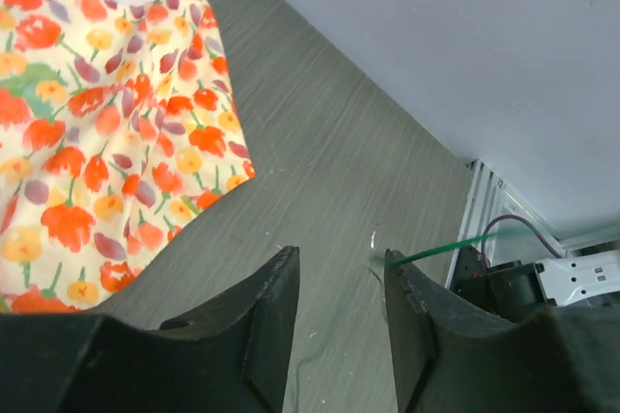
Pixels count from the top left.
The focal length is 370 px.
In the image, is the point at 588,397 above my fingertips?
no
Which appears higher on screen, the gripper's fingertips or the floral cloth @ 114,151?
the floral cloth @ 114,151
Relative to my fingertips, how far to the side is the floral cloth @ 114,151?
left 240 millimeters
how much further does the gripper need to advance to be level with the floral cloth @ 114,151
about 212 millimeters
